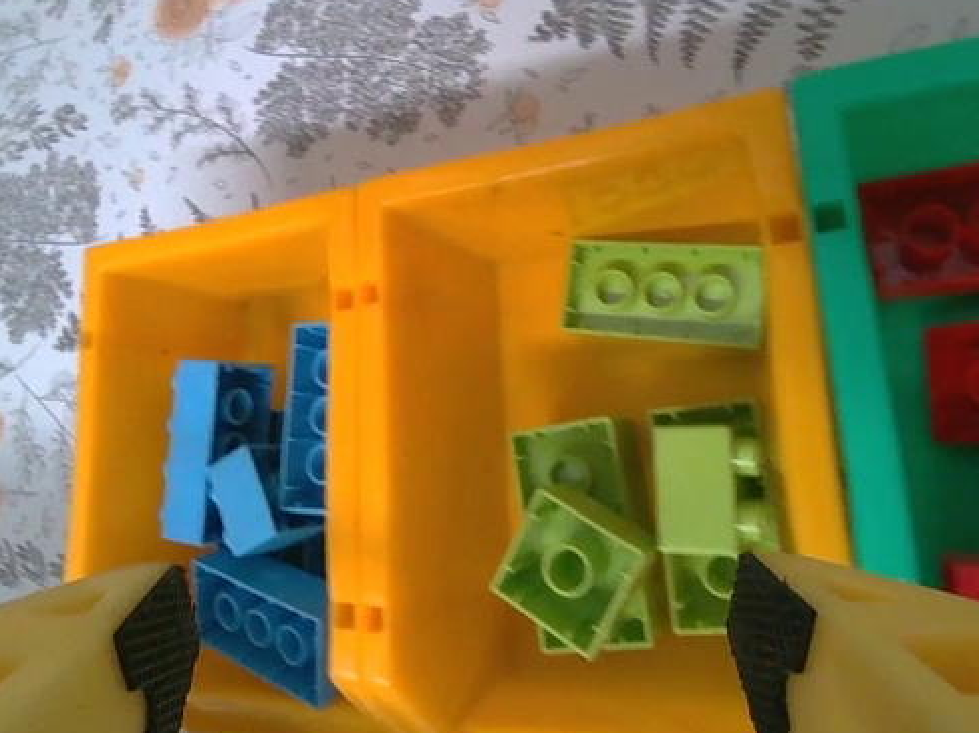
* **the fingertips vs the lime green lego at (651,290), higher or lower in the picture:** lower
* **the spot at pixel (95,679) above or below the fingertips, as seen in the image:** below
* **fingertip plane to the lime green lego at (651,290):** 6.3in
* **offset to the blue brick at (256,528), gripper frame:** 2.5in to the left, 4.2in down, 5.2in forward
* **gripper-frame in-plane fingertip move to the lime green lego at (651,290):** 2.5in to the right, 1.3in down
